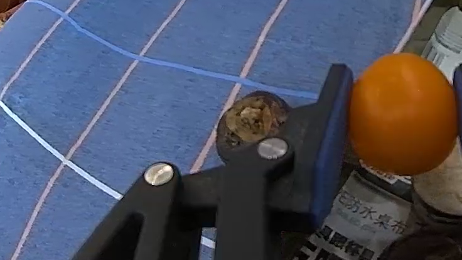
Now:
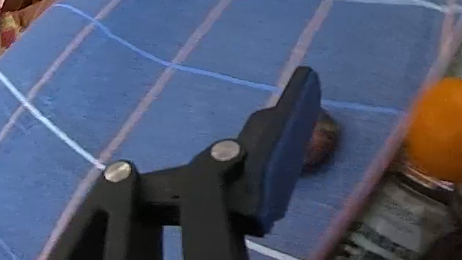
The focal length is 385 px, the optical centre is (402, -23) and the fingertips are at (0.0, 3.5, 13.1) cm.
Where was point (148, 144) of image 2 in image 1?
[115, 140]
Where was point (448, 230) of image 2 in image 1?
[411, 230]
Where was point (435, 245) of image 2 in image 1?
[396, 246]
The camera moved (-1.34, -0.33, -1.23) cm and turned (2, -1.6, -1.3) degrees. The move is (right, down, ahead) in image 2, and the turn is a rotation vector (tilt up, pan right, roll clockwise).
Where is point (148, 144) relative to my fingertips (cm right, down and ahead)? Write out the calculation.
Same point in image 1: (115, 140)
Lens distortion: too large to triangulate
Depth ≈ 17.0 cm
Right of the camera ≈ -14.6 cm
Down from the camera ≈ 9.6 cm
Offset = (right, down, depth) - fingertips = (-14.6, 9.6, 17.0) - (0.0, 3.5, 13.1) = (-14.6, 6.1, 3.9) cm
Between the fingers? no
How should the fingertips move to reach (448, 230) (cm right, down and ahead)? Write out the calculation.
Same point in image 1: (411, 230)
Lens distortion: too large to triangulate
Depth ≈ 13.6 cm
Right of the camera ≈ 2.0 cm
Down from the camera ≈ 10.6 cm
Offset = (right, down, depth) - fingertips = (2.0, 10.6, 13.6) - (0.0, 3.5, 13.1) = (2.0, 7.1, 0.5) cm
Between the fingers? no
